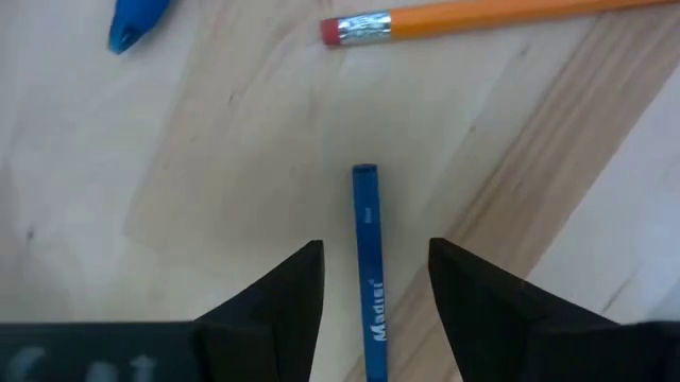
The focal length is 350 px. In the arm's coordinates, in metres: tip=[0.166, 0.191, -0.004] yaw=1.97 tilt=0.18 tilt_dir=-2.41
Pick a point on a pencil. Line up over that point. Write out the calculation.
Pencil: pixel (479, 16)
Going straight down, the gripper lands at: (375, 251)
Gap right in the picture ~ 0.029 m
Gap up in the picture ~ 0.070 m
Picture right, in the arm's axes = (cos(yaw), sin(yaw)) = (cos(1.97), sin(1.97)) = (-0.389, 0.921)
Picture up, in the arm's axes = (-sin(yaw), cos(yaw)) = (-0.921, -0.389)
Move = gap right * picture right + gap up * picture up = 0.029 * (-0.389, 0.921) + 0.070 * (-0.921, -0.389) = (-0.076, -0.001) m
New position = tip + move = (0.166, 0.191) + (-0.076, -0.001) = (0.090, 0.190) m
Length of the move = sqrt((-0.076)**2 + (-0.001)**2) = 0.076 m
Lined up to begin with (within 0.02 m)? 0.076 >= 0.02, so no
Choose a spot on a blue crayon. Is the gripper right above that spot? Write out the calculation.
Blue crayon: pixel (366, 264)
Going straight down, the gripper lands at: (375, 251)
Gap right in the picture ~ -0.003 m
Gap up in the picture ~ -0.005 m
Picture right, in the arm's axes = (cos(yaw), sin(yaw)) = (cos(1.97), sin(1.97)) = (-0.389, 0.921)
Picture up, in the arm's axes = (-sin(yaw), cos(yaw)) = (-0.921, -0.389)
Move = gap right * picture right + gap up * picture up = -0.003 * (-0.389, 0.921) + (-0.005) * (-0.921, -0.389) = (0.006, -0.001) m
New position = tip + move = (0.166, 0.191) + (0.006, -0.001) = (0.172, 0.190) m
Length of the move = sqrt(0.006**2 + (-0.001)**2) = 0.006 m
Lined up (within 0.02 m)? 0.006 < 0.02, so yes
